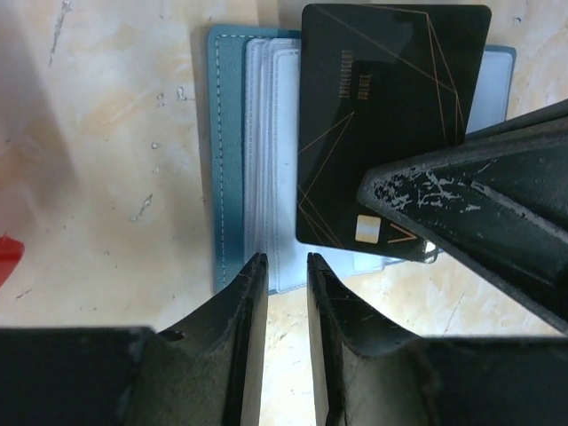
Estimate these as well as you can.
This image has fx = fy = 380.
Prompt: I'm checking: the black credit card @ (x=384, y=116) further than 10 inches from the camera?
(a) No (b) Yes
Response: (a) No

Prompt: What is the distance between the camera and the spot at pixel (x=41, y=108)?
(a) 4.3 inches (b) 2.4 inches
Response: (a) 4.3 inches

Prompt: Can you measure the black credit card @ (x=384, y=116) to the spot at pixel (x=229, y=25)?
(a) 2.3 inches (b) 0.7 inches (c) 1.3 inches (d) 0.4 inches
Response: (a) 2.3 inches

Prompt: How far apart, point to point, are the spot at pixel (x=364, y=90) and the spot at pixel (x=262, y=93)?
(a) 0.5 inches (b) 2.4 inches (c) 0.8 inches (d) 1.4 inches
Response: (d) 1.4 inches

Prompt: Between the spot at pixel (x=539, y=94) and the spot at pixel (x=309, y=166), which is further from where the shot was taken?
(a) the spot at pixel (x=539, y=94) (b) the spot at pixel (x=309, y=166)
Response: (a) the spot at pixel (x=539, y=94)

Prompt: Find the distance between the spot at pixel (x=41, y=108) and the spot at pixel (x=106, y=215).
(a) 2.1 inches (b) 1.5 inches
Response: (b) 1.5 inches

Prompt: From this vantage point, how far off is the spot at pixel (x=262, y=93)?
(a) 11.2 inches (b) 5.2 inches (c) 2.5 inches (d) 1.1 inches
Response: (b) 5.2 inches

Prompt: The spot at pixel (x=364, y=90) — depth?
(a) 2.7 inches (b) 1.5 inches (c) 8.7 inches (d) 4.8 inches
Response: (d) 4.8 inches

